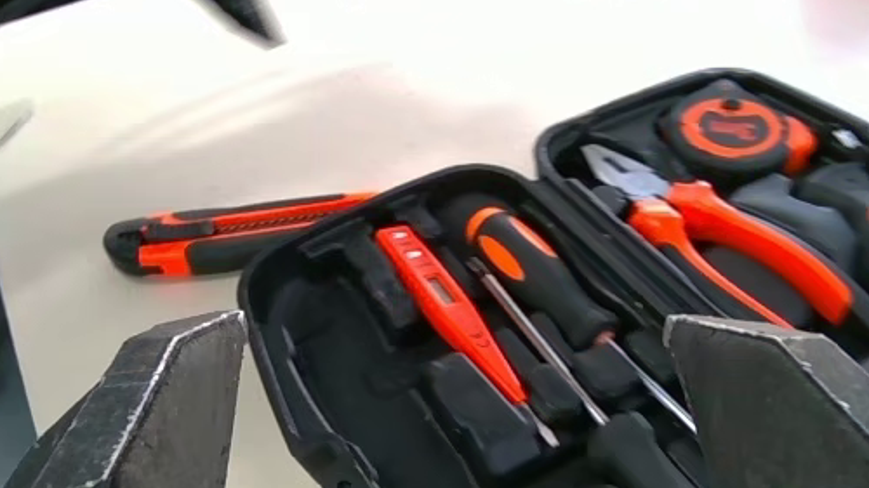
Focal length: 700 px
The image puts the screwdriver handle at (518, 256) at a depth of 10.6 inches.
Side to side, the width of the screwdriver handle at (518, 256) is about 0.9 inches.
